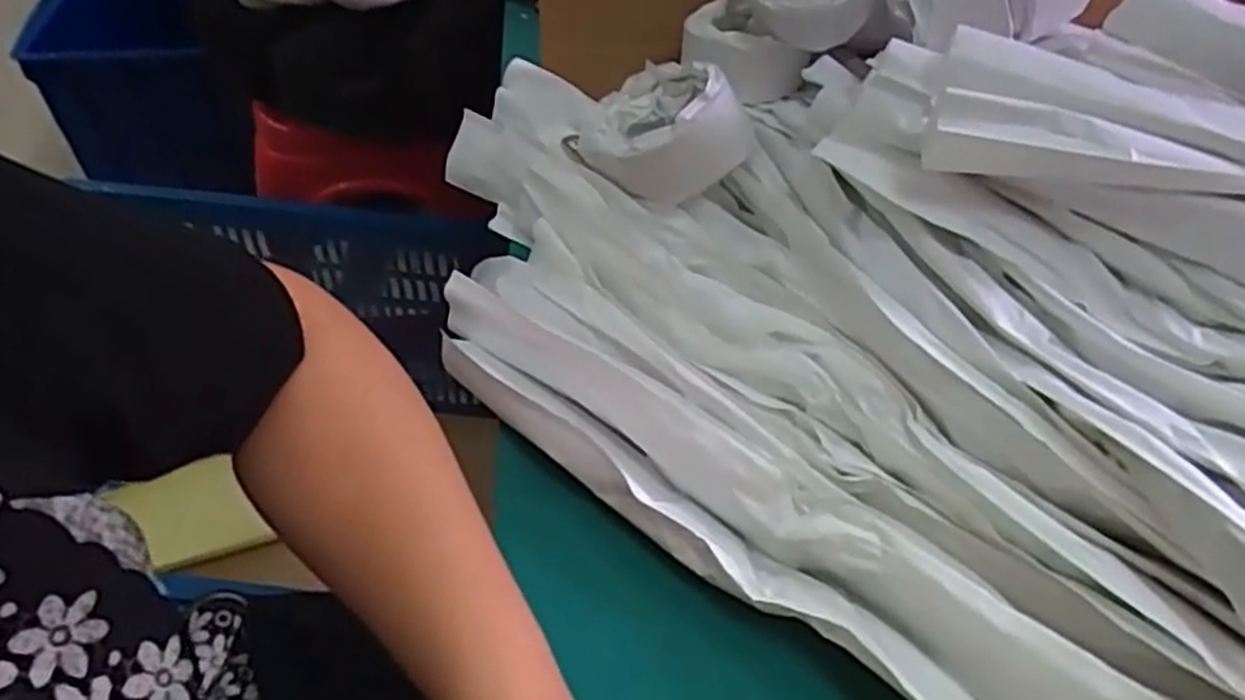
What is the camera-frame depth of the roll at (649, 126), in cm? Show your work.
Edges: (590, 168), (717, 66)
Real span parallel to the image plane ≈ 10.6 cm
Apparent span = sqrt((717 - 590)^2 + (168 - 66)^2) = 163 px
Focal length ≈ 810 px
Depth = focal length * real span / apparent span = 810 * 10.6 / 163 = 52.7 cm
